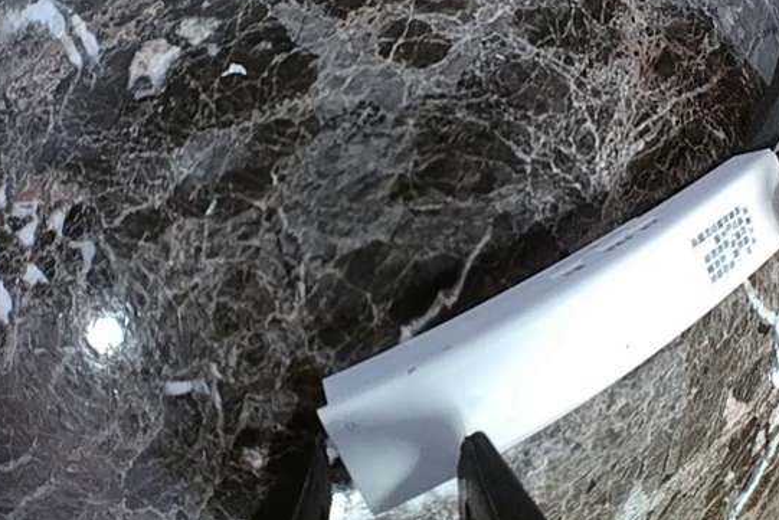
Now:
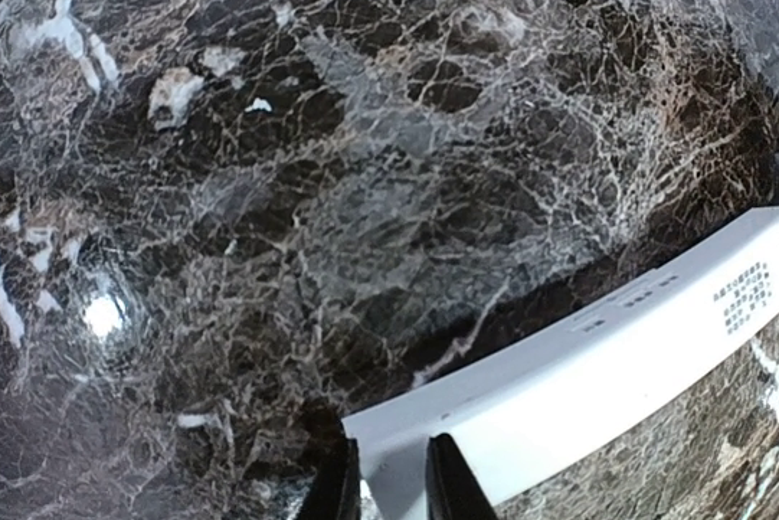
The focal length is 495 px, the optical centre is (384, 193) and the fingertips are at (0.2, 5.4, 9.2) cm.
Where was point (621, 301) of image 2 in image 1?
[602, 247]
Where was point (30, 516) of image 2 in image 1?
[23, 501]
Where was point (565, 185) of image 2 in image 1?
[541, 134]
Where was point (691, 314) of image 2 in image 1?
[670, 257]
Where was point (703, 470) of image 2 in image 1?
[710, 426]
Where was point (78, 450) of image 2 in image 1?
[67, 426]
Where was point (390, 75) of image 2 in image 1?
[361, 35]
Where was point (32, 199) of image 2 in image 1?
[18, 175]
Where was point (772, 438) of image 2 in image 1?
[778, 393]
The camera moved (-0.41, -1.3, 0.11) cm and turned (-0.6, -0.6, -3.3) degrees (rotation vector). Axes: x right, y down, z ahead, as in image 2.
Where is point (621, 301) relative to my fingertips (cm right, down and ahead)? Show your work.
Same point in image 1: (602, 247)
Lens distortion: too large to triangulate
Depth ≈ 12.0 cm
Right of the camera ≈ 6.3 cm
Down from the camera ≈ 2.9 cm
From the fingertips = (right, down, depth) - fingertips = (6.3, 2.9, 12.0) - (0.2, 5.4, 9.2) = (6.1, -2.5, 2.8) cm
Between the fingers? no
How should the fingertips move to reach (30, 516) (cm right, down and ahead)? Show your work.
Same point in image 1: (23, 501)
Lens distortion: too large to triangulate
Depth ≈ 9.8 cm
Right of the camera ≈ -10.4 cm
Down from the camera ≈ 9.5 cm
From the fingertips = (right, down, depth) - fingertips = (-10.4, 9.5, 9.8) - (0.2, 5.4, 9.2) = (-10.6, 4.1, 0.6) cm
Between the fingers? no
